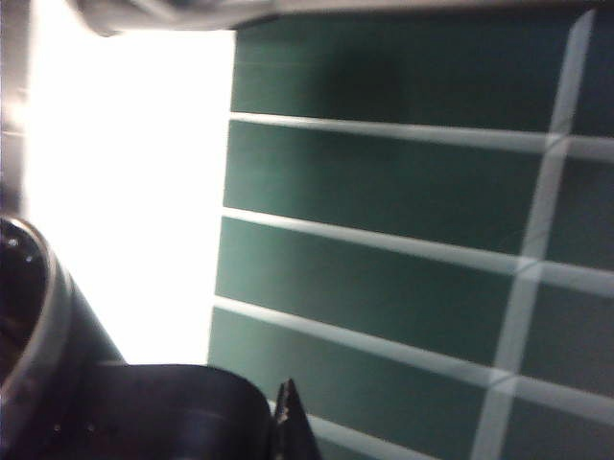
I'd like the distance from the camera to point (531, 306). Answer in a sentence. The z-distance from the camera to point (531, 306) is 28.7 cm.
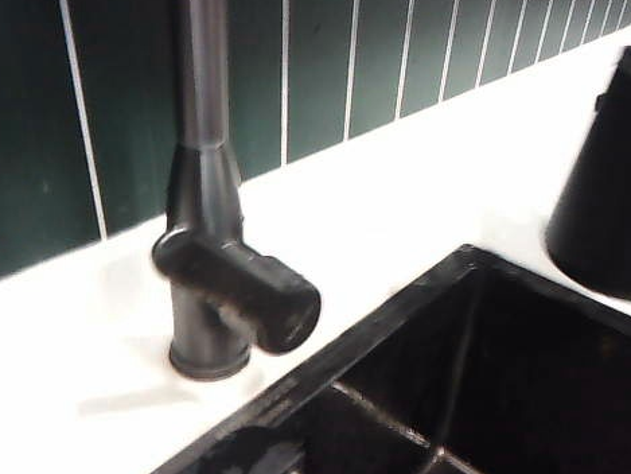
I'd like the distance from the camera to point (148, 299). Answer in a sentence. The z-distance from the camera to point (148, 299) is 40.4 cm.
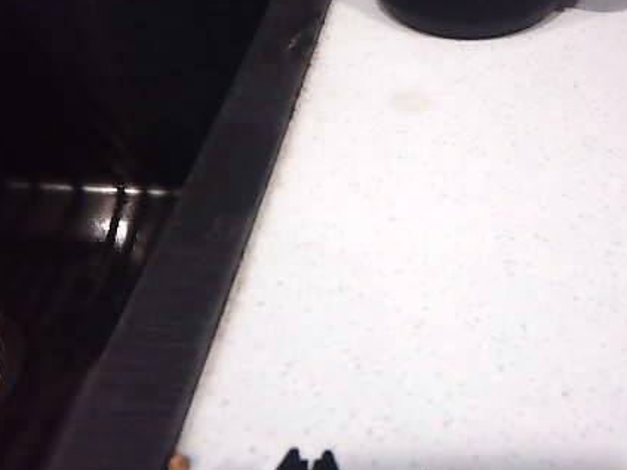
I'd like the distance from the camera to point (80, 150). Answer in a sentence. The z-distance from the camera to point (80, 150) is 49.7 cm.
